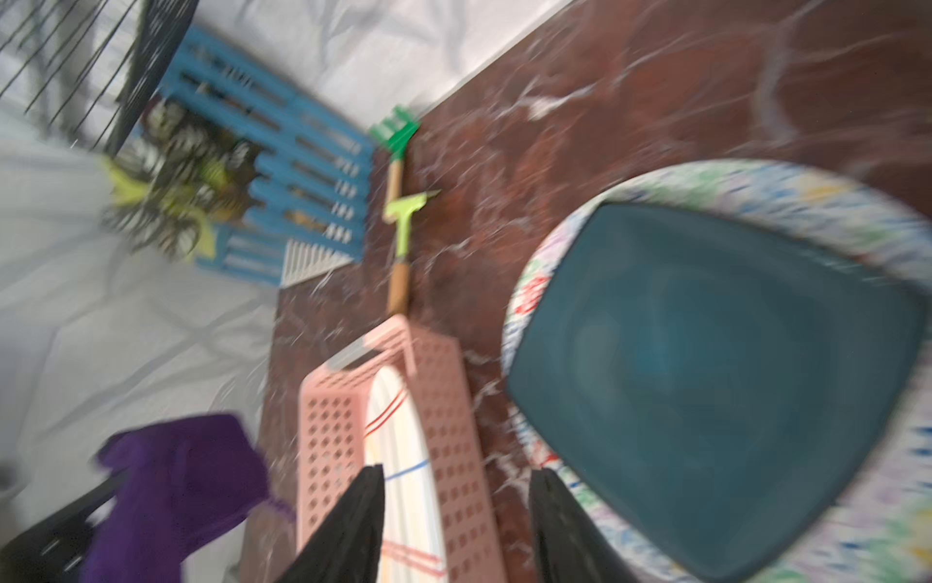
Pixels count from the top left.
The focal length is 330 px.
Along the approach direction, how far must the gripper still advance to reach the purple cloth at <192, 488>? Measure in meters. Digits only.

0.141

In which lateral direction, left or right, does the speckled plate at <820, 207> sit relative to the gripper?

right

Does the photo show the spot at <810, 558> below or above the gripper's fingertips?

Below.

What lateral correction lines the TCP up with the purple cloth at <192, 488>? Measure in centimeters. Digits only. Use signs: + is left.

26.1

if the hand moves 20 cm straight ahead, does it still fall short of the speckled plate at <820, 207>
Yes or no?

No.

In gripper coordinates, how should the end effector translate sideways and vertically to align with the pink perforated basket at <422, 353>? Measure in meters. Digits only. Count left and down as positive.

0.037, 0.093

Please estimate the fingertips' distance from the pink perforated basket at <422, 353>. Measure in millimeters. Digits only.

211

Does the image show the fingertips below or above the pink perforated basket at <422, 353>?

Below.

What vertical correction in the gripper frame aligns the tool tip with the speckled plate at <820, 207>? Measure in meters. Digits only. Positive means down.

-0.046

